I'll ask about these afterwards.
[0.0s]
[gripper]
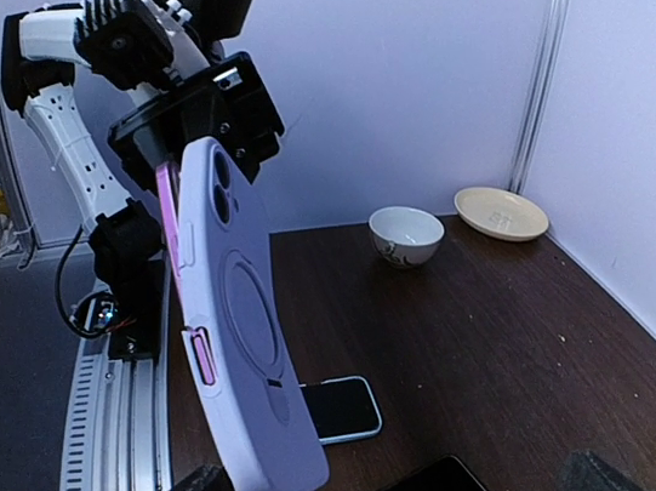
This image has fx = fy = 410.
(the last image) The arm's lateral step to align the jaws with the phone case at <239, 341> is 5 cm to the left.
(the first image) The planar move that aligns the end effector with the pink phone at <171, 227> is 8 cm to the left and 4 cm up.
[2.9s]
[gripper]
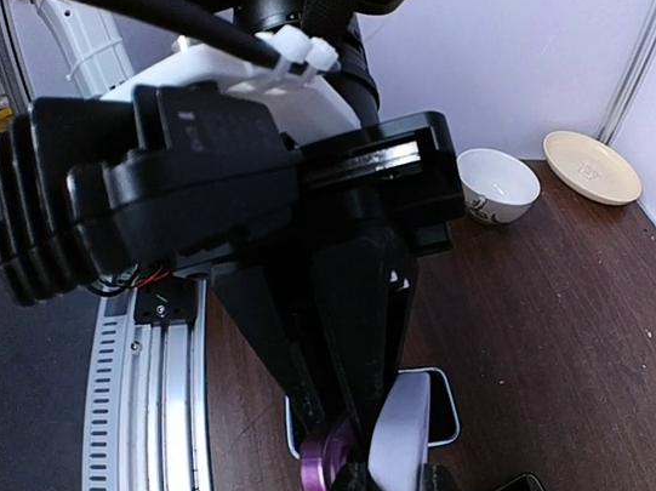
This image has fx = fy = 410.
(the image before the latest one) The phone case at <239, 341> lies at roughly 13 cm from the camera.
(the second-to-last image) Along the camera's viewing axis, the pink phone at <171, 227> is 14 cm out.
